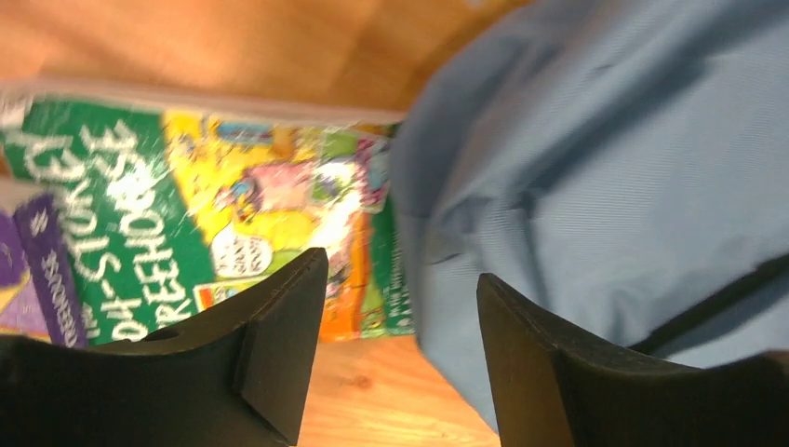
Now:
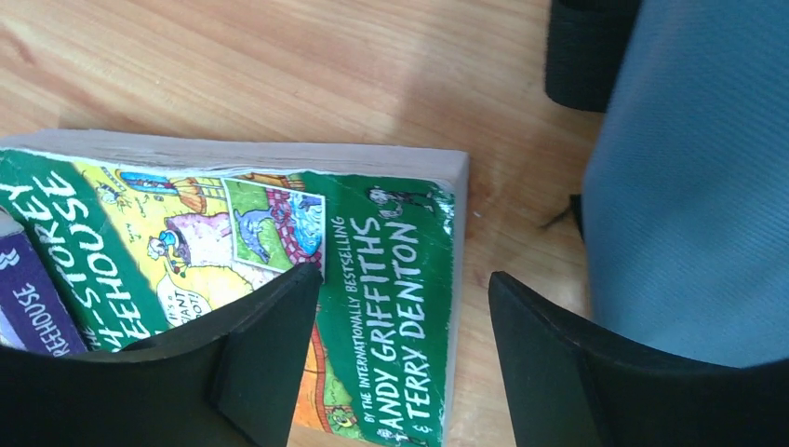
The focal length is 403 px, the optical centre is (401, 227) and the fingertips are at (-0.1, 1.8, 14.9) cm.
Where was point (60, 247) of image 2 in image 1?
[82, 211]
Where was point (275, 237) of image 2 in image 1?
[350, 178]
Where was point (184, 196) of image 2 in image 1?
[277, 145]
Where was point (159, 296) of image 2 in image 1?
[213, 248]
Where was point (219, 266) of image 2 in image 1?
[289, 210]
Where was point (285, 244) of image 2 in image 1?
[357, 183]
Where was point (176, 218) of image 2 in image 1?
[257, 167]
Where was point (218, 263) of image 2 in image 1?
[289, 206]
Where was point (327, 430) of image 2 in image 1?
[356, 337]
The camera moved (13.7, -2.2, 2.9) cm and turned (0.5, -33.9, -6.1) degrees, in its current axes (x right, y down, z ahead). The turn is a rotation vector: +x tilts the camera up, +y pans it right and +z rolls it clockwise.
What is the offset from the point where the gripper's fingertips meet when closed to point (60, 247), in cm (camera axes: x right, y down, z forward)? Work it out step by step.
Same point in image 1: (82, 211)
Lens distortion: small
With the camera's turn undone = (82, 211) rotated by (-0.5, 33.9, 6.1) degrees = (372, 202)
Shift in x = 372 − 60 = 312 px
Pixels from centre = 372 − 401 = -29 px
Depth = (focal length × move right − pixels from centre × move ahead) / shift = (403 × 13.7 − (-29) × 2.9) / 312 = (5521.1 − (-84.1)) / 312 = 5605.2 / 312 = 18.0 cm
Right of the camera ≈ -15.5 cm
Down from the camera ≈ 0.9 cm
Offset = (right, down, depth) − fingertips = (-15.5, 0.9, 18.0) − (-0.1, 1.8, 14.9) = (-15.4, -0.9, 3.1) cm
Between the fingers? no
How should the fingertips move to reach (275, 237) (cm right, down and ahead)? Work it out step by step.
Same point in image 1: (350, 178)
Lens distortion: small
With the camera's turn undone = (350, 178) rotated by (-0.5, 33.9, 6.1) degrees = (609, 185)
Shift in x = 609 − 275 = 334 px
Pixels from centre = 609 − 401 = 208 px
Depth = (focal length × move right − pixels from centre × move ahead) / shift = (403 × 13.7 − 208 × 2.9) / 334 = (5521.1 − 603.2) / 334 = 4917.9 / 334 = 14.7 cm
Right of the camera = (x − centre x) × depth / focal length = (275 − 401) × 14.7 / 403 = -4.6 cm
Down from the camera = (y − centre y) × depth / focal length = (237 − 227) × 14.7 / 403 = 0.4 cm
Offset = (right, down, depth) − fingertips = (-4.6, 0.4, 14.7) − (-0.1, 1.8, 14.9) = (-4.5, -1.4, -0.2) cm
Between the fingers? maybe
